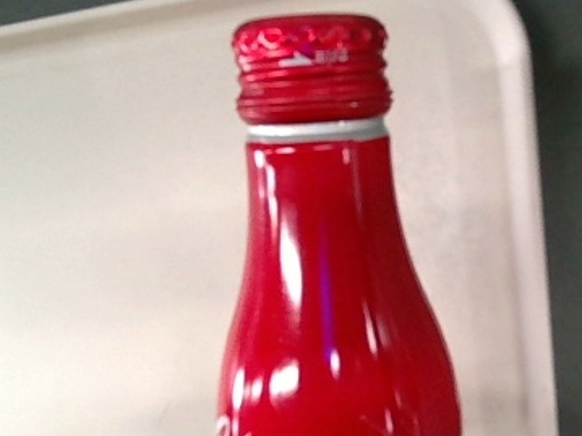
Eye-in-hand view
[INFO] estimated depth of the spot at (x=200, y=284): 230 mm
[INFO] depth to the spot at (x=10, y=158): 252 mm
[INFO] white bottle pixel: can't see any white bottle
